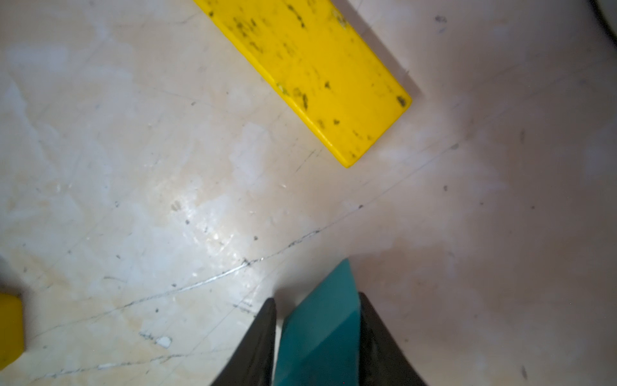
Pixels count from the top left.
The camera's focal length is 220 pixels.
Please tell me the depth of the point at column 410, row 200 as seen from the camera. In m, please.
0.092 meters.
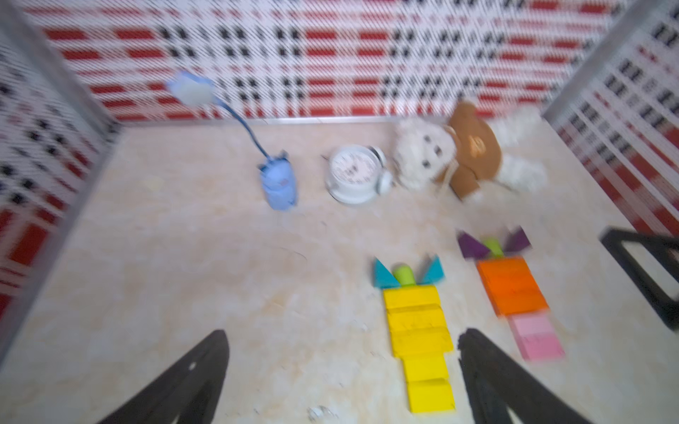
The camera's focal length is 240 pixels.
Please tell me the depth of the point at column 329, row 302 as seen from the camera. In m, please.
0.387 meters.
